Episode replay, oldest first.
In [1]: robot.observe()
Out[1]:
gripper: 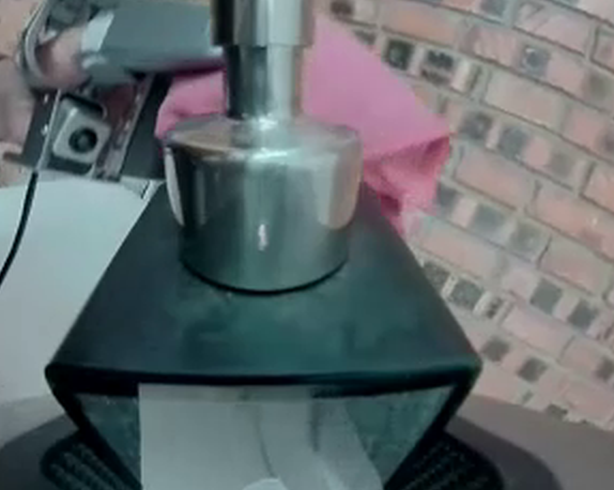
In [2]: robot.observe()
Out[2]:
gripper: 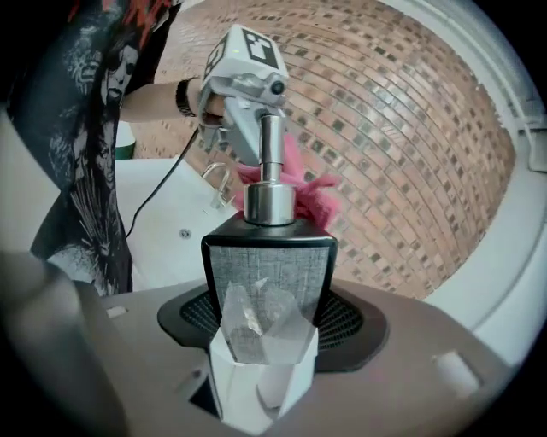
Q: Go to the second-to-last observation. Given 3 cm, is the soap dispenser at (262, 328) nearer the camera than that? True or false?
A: false
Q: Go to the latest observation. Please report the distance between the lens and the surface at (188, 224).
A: That's 52.5 cm.
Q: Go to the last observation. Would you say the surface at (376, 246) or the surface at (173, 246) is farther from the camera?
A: The farther one is the surface at (376, 246).
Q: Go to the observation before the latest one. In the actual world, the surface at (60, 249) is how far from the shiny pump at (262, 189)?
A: ~74.4 cm
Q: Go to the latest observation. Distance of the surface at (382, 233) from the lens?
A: The depth is 46.6 cm.
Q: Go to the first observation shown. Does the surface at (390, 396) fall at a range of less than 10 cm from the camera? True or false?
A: true
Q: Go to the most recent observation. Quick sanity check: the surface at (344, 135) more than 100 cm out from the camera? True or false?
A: false
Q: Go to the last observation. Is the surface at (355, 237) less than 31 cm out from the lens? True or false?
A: false
